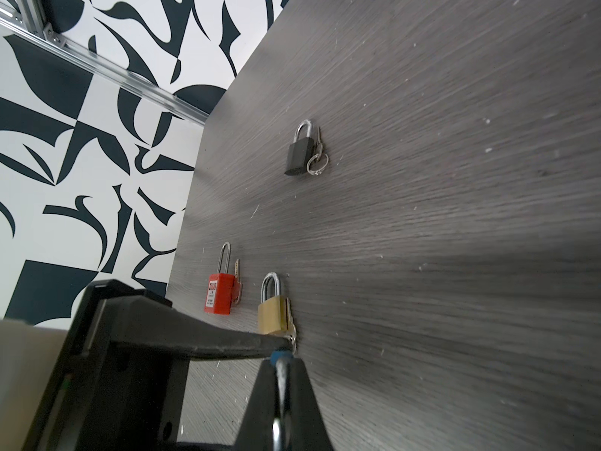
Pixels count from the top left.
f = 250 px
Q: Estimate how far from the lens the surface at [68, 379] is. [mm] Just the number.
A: 100
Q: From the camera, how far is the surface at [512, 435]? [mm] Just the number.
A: 96
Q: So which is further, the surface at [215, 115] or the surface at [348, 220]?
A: surface at [215, 115]
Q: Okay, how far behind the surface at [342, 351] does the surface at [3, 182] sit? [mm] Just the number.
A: 342
